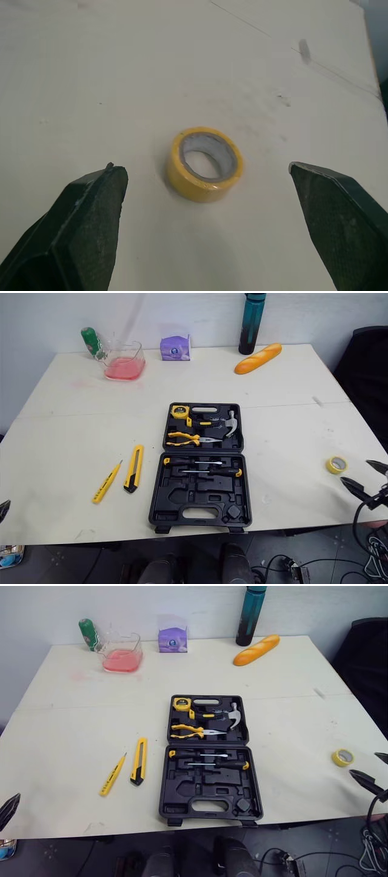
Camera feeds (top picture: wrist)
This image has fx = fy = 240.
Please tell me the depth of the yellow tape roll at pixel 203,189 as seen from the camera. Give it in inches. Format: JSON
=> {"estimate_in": 5}
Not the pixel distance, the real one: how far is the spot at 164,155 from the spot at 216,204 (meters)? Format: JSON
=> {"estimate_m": 0.04}
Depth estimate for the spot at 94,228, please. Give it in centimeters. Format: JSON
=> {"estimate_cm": 7}
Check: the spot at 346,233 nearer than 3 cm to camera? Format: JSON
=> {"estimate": false}
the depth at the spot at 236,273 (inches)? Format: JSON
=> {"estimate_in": 4}
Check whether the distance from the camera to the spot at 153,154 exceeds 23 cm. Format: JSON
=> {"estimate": false}
